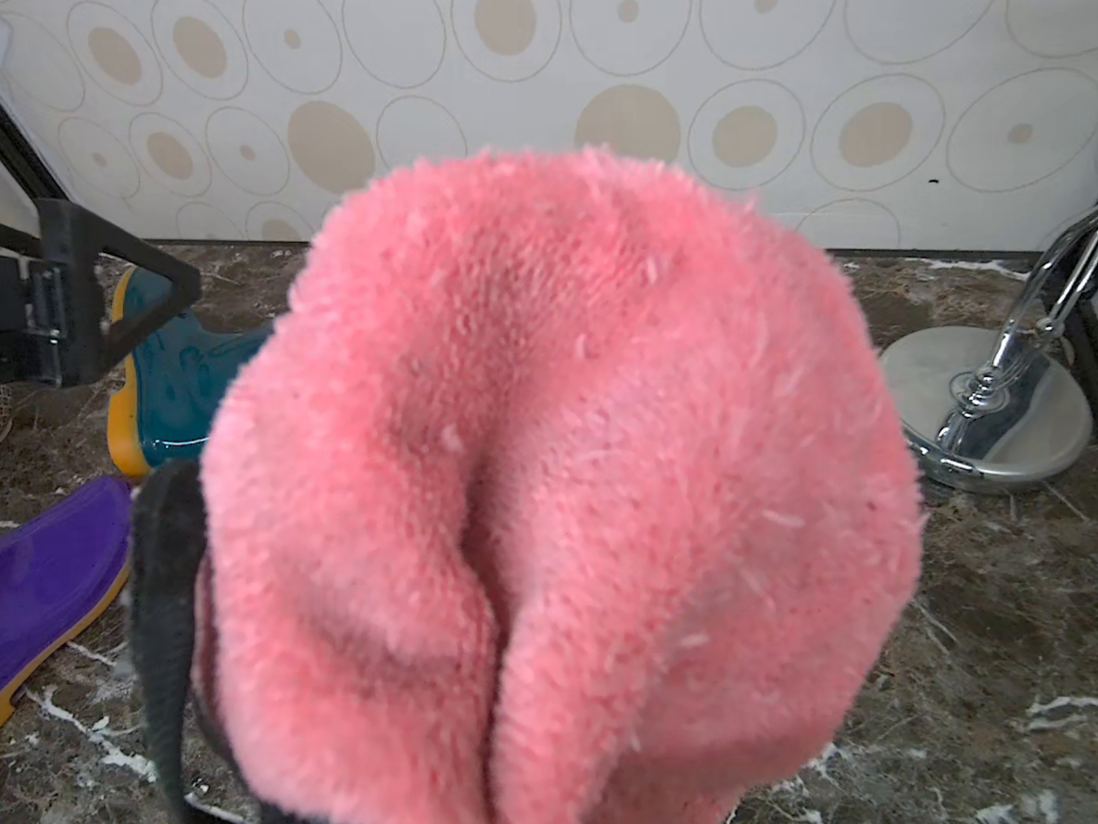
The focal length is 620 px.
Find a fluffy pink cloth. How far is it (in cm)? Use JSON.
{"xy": [559, 471], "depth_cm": 7.4}
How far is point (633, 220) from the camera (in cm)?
7.6
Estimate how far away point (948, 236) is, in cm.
61.9
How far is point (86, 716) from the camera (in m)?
0.474
